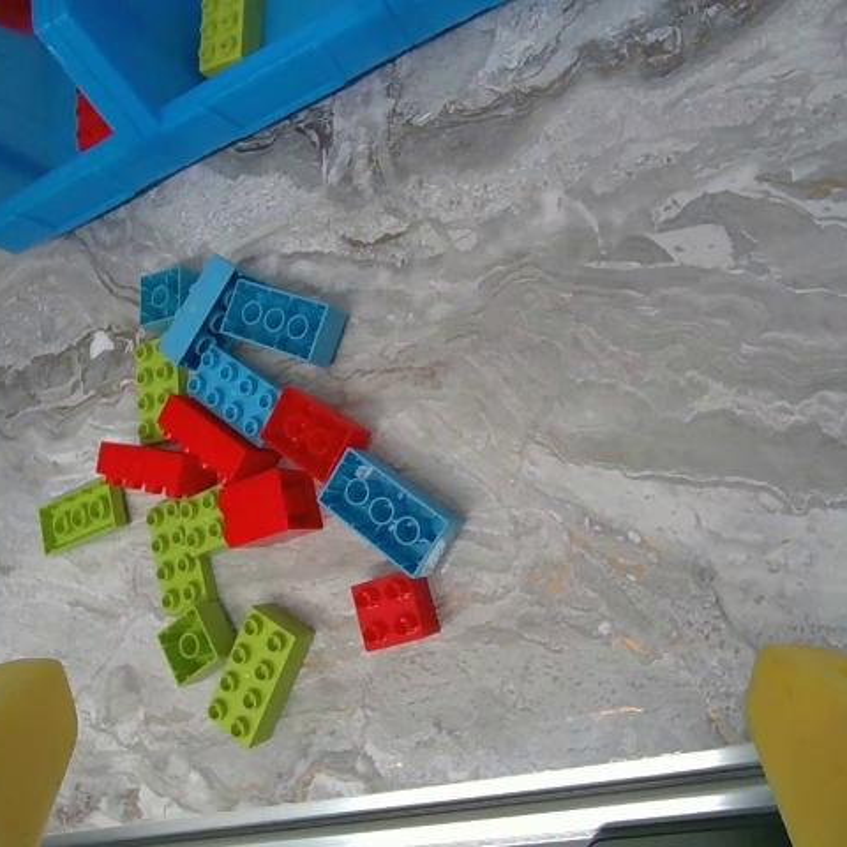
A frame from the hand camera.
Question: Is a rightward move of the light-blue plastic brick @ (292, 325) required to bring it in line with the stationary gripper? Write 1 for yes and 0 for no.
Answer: 1

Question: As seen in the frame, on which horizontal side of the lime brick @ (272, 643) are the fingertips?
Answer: right

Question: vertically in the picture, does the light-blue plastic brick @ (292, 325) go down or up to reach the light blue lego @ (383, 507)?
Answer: down

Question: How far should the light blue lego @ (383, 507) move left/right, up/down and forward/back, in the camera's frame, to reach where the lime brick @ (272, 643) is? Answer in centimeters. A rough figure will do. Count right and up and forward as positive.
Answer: [-6, -7, 1]

